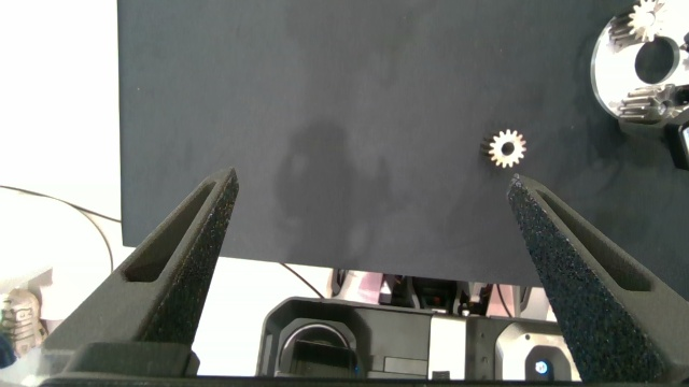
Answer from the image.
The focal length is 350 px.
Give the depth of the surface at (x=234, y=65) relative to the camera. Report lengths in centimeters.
Somewhere near 37.9 centimeters.
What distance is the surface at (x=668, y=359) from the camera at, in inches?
2.5 inches from the camera.
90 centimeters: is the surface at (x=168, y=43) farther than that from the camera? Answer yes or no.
no
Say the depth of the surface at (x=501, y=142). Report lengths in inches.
It's 15.1 inches away.
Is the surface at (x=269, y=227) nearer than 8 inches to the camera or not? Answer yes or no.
no
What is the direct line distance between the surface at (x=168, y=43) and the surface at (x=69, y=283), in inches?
They're about 50.7 inches apart.
